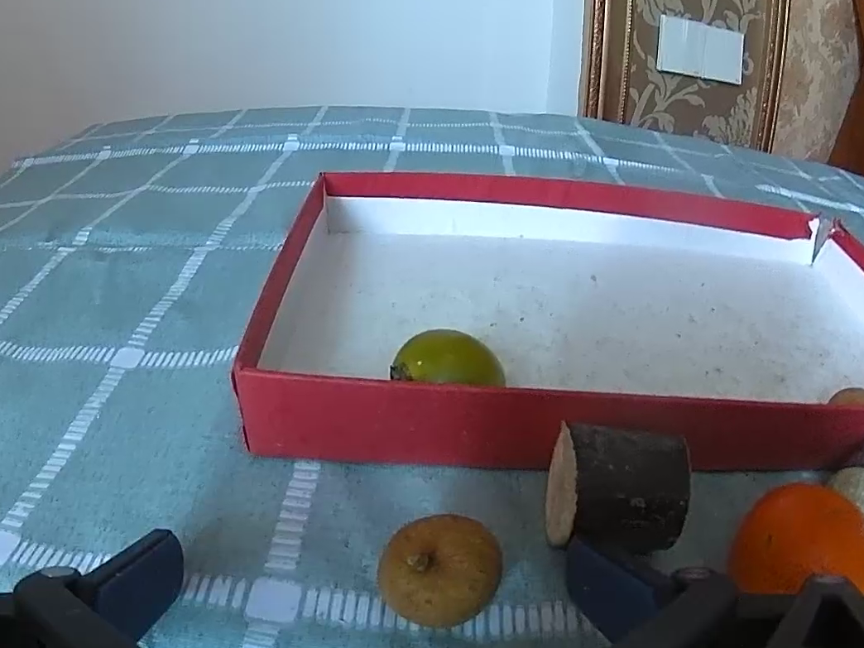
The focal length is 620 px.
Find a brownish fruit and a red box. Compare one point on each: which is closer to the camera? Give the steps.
Brownish fruit: pixel (439, 570), depth: about 13.6 cm
Red box: pixel (342, 286), depth: about 28.3 cm
Compare the depths: 13.6 < 28.3
Closer: brownish fruit
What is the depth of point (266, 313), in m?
0.213
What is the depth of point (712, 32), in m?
0.735
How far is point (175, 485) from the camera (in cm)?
18.6
